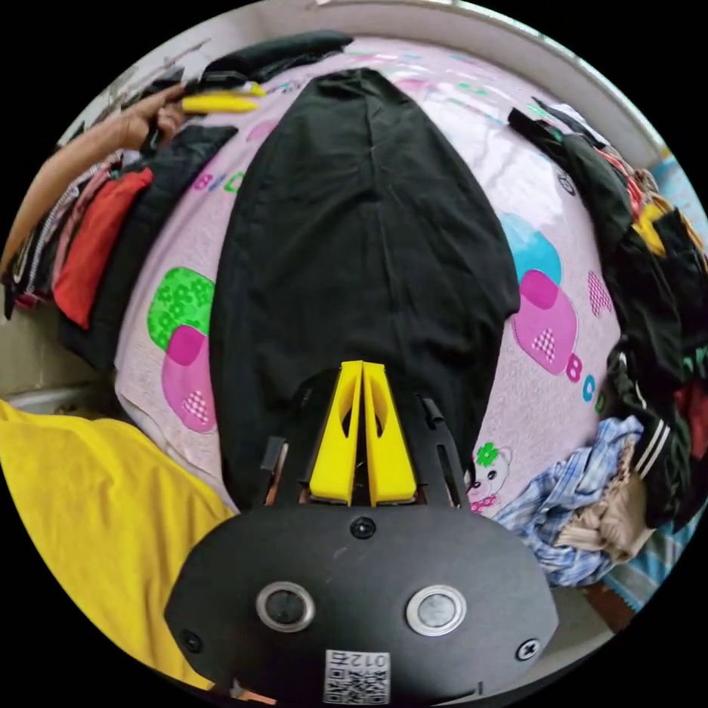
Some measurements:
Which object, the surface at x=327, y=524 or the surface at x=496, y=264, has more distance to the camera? The surface at x=496, y=264
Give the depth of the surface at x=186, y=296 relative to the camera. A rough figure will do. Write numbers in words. Twenty-four centimetres
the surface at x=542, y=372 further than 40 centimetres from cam Nope
